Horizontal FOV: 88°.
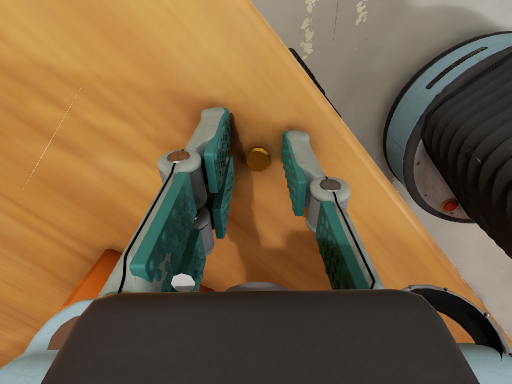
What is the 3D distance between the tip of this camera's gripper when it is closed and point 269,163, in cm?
1.9

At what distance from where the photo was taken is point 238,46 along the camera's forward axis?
0.12 m

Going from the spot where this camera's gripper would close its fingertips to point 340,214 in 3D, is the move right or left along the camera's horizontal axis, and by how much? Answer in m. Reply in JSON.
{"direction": "right", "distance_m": 0.027}

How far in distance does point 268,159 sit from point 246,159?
0.01 meters

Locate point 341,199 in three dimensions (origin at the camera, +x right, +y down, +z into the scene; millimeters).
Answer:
(30, 3, 94)

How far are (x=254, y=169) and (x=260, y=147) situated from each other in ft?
0.04

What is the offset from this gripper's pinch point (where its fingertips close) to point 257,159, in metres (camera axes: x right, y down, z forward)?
(0.000, -0.004, 0.015)

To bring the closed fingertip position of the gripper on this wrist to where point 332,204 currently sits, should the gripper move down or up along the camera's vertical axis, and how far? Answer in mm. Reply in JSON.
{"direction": "down", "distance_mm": 18}

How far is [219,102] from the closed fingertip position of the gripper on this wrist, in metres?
0.04

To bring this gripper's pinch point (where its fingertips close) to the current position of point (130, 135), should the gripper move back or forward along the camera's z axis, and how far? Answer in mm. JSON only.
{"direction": "forward", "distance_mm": 18}

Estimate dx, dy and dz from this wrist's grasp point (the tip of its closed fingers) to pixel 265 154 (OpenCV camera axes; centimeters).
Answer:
(0.4, -0.6, 1.4)

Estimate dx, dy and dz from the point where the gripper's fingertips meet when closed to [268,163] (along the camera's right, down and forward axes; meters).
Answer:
(0.006, -0.002, 0.016)

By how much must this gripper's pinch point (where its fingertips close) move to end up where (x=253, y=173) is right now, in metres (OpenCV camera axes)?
(-0.002, 0.003, 0.026)

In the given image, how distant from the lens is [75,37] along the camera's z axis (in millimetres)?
125

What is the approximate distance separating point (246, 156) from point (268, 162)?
0.01 metres

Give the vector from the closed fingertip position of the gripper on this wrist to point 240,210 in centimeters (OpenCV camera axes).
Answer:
(-1.1, 2.6, 4.2)

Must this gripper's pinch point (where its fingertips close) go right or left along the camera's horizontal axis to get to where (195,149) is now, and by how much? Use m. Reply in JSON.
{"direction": "left", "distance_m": 0.023}

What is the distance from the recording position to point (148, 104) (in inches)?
5.52

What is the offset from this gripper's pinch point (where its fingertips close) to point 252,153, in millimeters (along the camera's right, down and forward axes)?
(-3, -7, 14)

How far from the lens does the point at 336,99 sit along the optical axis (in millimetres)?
878
